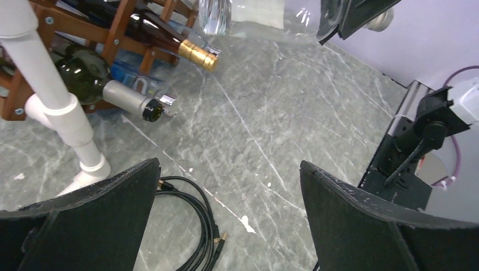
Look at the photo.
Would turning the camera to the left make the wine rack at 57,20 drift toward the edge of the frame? No.
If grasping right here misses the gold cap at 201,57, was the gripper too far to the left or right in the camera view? Right.
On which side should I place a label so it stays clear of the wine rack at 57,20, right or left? Right.
